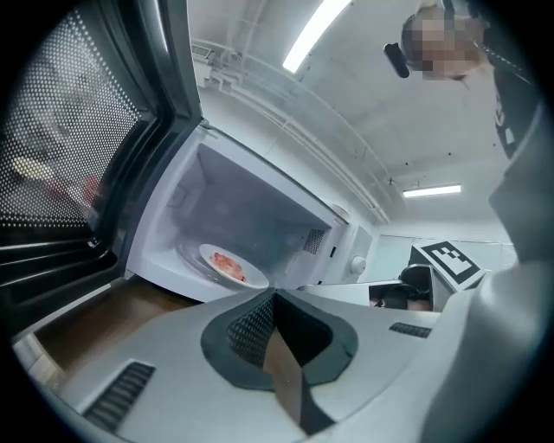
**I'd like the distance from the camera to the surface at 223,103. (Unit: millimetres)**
Approximately 1900 mm

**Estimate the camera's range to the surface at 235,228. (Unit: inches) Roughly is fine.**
Approximately 17 in

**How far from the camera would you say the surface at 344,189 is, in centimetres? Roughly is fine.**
Approximately 299 cm

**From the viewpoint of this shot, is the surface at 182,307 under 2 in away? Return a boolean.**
False

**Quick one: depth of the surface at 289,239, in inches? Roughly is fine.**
Approximately 14 in

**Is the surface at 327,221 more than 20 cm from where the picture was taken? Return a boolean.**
True

